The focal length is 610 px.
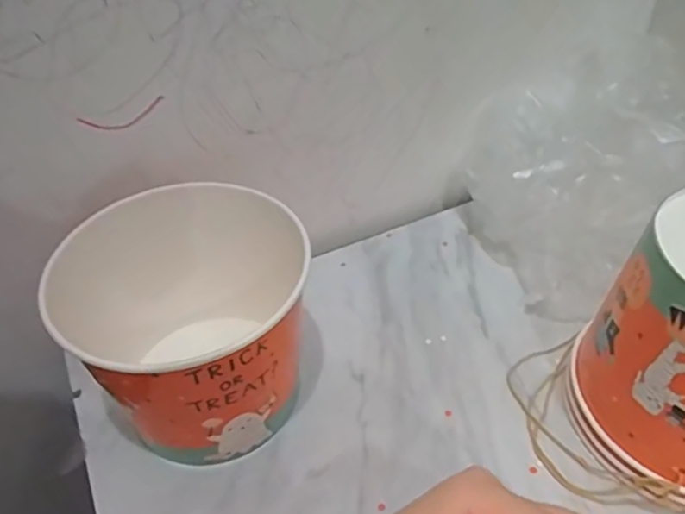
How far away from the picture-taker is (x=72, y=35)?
1.262 feet

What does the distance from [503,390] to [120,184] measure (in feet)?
1.07

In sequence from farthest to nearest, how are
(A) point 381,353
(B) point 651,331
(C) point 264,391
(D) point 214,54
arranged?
(A) point 381,353 > (D) point 214,54 > (C) point 264,391 > (B) point 651,331

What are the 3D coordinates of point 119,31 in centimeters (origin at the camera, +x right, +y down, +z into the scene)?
(-14.3, -14.5, 39.2)

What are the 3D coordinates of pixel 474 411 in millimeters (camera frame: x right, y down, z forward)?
(97, 113, 445)

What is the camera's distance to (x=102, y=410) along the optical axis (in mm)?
476

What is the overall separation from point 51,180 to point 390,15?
11.09 inches

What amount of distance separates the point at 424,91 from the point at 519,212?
133 millimetres

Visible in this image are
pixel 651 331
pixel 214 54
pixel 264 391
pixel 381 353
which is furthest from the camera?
pixel 381 353

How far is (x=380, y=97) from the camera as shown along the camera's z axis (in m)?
0.51

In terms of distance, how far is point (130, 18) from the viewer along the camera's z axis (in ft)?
1.28

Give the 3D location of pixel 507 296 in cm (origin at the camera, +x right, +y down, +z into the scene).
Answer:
(14.4, 3.4, 53.3)

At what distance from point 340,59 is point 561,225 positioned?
0.23m

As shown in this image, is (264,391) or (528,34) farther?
(528,34)

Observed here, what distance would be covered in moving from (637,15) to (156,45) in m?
0.44

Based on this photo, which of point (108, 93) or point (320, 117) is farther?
point (320, 117)

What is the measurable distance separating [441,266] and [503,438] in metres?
0.18

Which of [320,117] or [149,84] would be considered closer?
[149,84]

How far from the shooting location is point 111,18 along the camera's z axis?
388 millimetres

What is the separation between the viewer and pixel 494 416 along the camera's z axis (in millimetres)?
444

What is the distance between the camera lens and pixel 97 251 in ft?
1.47

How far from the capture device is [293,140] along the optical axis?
0.49 metres

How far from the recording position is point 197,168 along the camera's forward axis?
1.547 ft
